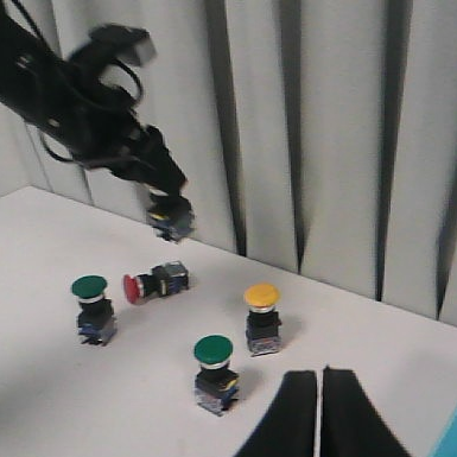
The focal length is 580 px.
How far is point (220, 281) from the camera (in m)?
0.794
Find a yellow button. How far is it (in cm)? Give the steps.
Pixel: (261, 296)
Opposite edges: (245, 294), (279, 294)
Size in pixels = 279 - 245 = 34 px
True size ~ 3.8 cm
Distance = focal length * true size / size in pixels = 580 * 3.8 / 34 = 64.8 cm
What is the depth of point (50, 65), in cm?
42.8
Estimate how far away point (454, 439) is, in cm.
47.9
